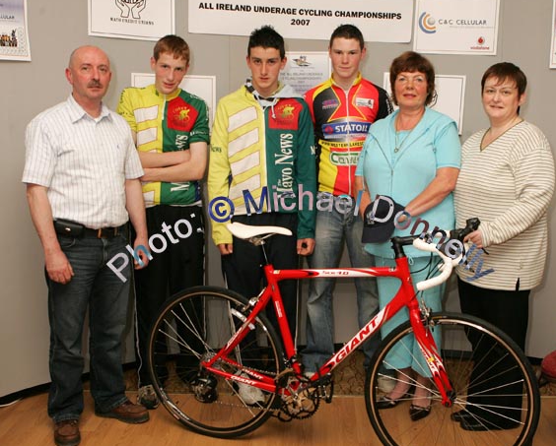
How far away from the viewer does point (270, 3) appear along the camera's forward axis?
3.28 metres

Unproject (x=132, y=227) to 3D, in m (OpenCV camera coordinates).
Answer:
(-0.74, 0.03, 3.11)

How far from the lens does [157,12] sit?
322 centimetres

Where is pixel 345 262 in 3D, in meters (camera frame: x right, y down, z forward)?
(0.39, 0.23, 3.57)

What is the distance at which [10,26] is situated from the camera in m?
2.91

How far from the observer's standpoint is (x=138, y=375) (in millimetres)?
3146

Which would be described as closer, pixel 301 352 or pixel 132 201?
pixel 132 201

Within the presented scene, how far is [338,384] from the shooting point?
3.26m

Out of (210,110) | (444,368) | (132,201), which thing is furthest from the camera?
(210,110)

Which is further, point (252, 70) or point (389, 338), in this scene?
point (252, 70)

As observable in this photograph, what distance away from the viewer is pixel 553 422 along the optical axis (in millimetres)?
2841

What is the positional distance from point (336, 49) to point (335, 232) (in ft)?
2.92

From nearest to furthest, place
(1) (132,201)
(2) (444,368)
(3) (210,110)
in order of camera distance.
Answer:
(2) (444,368) → (1) (132,201) → (3) (210,110)

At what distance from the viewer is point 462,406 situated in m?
2.49

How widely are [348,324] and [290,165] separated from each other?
4.06 feet

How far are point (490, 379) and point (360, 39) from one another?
1.67 m

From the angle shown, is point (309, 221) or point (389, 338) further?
point (309, 221)

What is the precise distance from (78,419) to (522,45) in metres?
2.93

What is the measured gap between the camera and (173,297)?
2.68m

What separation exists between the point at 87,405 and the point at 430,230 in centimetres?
185

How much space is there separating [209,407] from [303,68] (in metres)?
1.85

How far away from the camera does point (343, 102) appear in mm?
2994

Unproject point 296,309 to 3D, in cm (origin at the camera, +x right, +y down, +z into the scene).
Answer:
(9, 42, 297)
